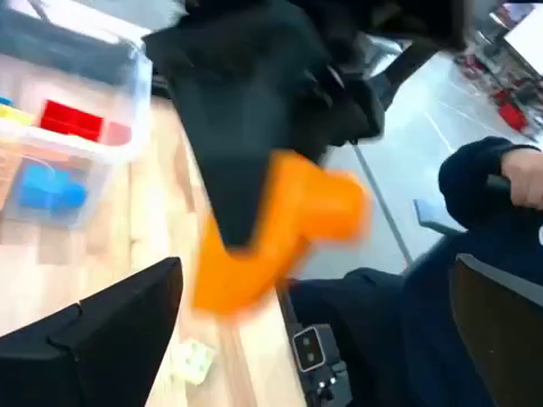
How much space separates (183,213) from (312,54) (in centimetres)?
39.2

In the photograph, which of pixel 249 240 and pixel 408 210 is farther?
pixel 408 210

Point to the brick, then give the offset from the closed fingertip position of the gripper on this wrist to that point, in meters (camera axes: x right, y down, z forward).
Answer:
[276,231], offset (-0.011, -0.011, 0.015)

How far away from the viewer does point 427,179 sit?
317.3 centimetres

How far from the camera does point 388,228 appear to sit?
2422 millimetres

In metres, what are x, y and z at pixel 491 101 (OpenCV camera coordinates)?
(2.981, -1.387, 4.875)

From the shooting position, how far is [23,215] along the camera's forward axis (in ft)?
1.190

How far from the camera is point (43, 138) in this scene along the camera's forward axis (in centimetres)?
27.0

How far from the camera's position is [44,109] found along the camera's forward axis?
1.376 feet

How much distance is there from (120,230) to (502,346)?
1.344 feet

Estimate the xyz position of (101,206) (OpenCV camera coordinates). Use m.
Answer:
(-0.197, 0.003, 0.427)

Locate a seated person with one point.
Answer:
(526,226)

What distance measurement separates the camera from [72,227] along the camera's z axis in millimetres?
393

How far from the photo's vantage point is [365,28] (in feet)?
0.513

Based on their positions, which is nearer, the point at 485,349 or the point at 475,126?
the point at 485,349

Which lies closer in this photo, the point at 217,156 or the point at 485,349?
the point at 485,349

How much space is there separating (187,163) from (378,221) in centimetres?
205.6

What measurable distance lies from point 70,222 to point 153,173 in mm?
138

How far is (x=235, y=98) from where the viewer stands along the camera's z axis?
4.95 inches
